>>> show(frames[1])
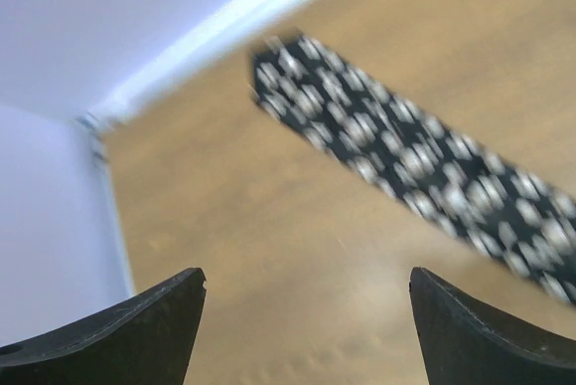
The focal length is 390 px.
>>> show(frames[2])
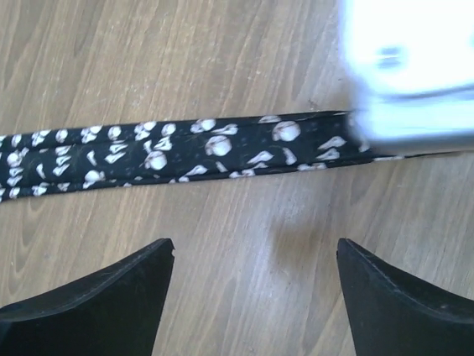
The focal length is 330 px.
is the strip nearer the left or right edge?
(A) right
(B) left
B
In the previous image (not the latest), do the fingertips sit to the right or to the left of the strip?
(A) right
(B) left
B
